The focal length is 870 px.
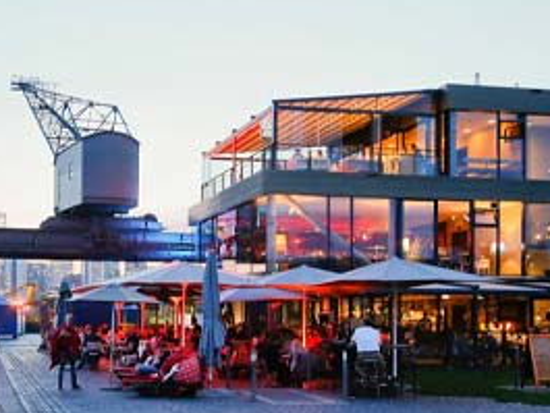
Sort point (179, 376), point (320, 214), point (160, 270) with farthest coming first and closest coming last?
1. point (320, 214)
2. point (160, 270)
3. point (179, 376)

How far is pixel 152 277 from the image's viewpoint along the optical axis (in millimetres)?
18732

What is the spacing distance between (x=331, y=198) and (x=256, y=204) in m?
2.61

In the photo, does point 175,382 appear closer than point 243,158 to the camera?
Yes

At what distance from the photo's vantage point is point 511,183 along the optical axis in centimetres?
2886

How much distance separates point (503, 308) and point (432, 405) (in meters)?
12.7

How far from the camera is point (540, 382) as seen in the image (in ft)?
65.5

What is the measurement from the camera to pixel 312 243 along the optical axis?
1083 inches

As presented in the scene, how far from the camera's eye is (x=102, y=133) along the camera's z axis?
5048cm

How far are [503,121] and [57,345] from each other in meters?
17.4

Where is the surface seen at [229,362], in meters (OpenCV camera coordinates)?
(-1.04, 3.57, 19.69)

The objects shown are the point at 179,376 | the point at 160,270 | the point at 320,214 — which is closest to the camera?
the point at 179,376

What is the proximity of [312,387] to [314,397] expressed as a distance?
243 cm

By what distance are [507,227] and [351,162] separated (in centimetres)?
559

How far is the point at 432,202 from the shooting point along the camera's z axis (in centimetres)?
2851

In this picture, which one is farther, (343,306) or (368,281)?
(343,306)

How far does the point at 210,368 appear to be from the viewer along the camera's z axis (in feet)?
59.3

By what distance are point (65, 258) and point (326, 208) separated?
74.6 ft

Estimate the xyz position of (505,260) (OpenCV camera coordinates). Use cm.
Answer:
(732, 178, 2872)

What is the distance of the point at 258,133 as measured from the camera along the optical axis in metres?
30.2

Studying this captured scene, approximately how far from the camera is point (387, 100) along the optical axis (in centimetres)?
2862

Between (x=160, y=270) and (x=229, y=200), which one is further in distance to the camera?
(x=229, y=200)

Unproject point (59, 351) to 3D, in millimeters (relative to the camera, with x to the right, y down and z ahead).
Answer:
(-4663, 3127, 18236)
